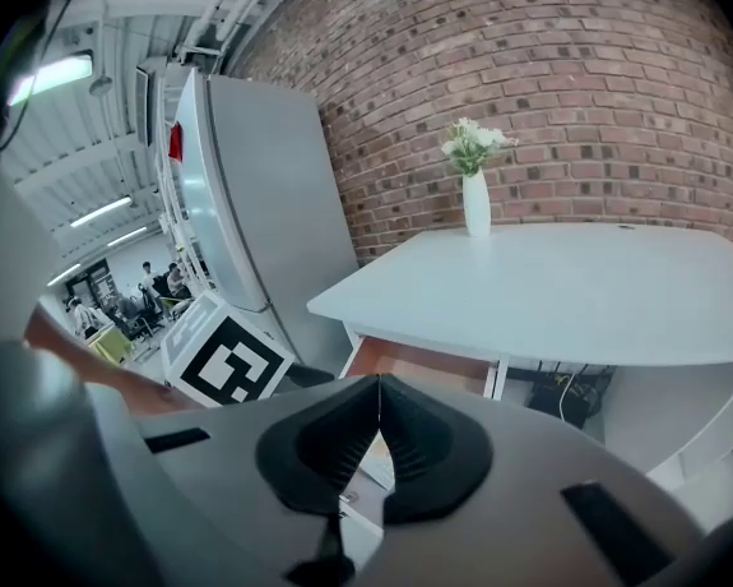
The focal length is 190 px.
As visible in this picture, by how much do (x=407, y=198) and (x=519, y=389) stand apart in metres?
1.025

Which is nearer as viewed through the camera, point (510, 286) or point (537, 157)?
point (510, 286)

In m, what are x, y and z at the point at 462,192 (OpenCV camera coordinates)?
(0.346, -0.371, 0.604)

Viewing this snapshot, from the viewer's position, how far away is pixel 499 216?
1.863 feet

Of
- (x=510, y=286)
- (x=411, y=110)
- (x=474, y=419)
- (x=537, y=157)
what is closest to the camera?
(x=474, y=419)

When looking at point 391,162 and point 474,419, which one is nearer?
point 474,419

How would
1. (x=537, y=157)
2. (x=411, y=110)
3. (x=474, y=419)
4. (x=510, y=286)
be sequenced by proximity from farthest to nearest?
(x=411, y=110), (x=537, y=157), (x=510, y=286), (x=474, y=419)

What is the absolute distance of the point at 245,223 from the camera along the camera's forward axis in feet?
1.752

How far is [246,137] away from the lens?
47.9cm

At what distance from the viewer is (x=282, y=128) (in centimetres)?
57.2

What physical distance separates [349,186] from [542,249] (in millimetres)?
839

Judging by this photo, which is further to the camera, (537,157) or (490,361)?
(537,157)

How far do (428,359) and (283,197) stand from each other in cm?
69.7

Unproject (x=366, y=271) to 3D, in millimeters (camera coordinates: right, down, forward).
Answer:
(0, -55, 473)

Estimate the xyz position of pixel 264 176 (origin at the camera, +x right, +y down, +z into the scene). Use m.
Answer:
(-0.353, -0.390, 0.559)

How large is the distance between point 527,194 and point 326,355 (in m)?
1.000

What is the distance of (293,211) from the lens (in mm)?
672

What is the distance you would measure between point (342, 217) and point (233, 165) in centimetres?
51.2

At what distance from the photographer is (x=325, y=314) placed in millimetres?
340

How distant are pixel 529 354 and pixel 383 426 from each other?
0.481 ft

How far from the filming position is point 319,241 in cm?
78.4

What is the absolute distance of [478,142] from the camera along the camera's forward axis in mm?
336

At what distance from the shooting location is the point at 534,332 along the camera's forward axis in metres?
0.156
